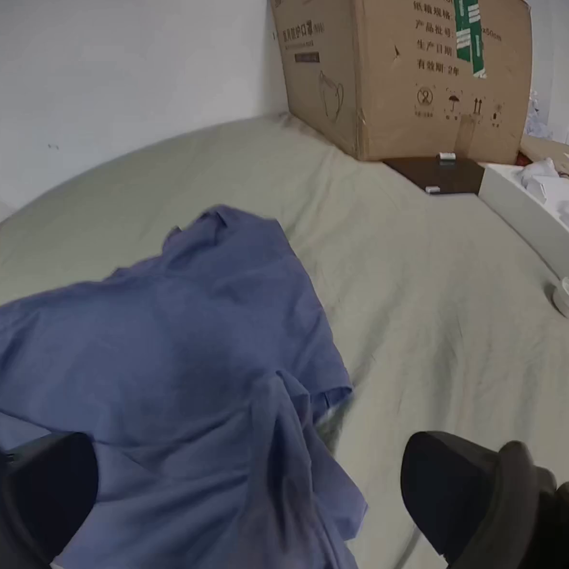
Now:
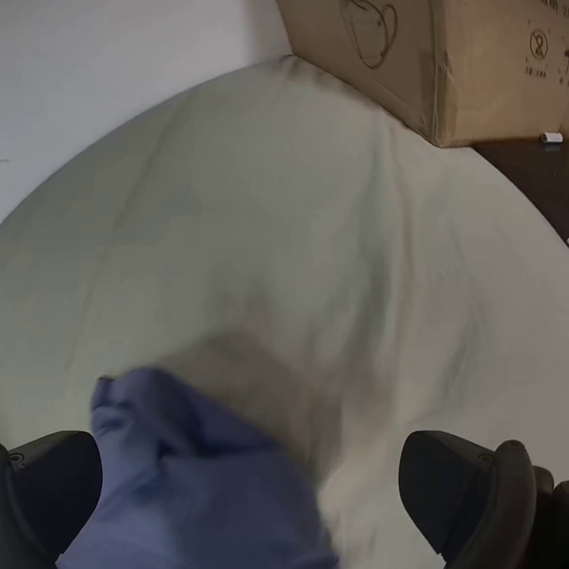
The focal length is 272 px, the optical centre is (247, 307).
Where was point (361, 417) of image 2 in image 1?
[306, 224]
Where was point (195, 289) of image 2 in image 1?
[230, 198]
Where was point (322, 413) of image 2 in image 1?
[289, 224]
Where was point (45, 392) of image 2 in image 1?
[119, 246]
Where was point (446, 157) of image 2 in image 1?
[360, 163]
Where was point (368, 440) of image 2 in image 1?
[310, 230]
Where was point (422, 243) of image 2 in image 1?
[336, 186]
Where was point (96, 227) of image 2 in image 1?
[158, 184]
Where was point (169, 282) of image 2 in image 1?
[216, 197]
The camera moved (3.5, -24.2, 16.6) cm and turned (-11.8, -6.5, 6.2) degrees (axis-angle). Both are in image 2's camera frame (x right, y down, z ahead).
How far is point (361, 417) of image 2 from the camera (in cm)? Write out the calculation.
Match in image 1: (306, 224)
Lens distortion: too large to triangulate
Depth by eye ≈ 13.2 cm
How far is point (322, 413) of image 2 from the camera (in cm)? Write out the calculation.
Match in image 1: (289, 224)
Lens distortion: too large to triangulate
Depth by eye ≈ 14.1 cm
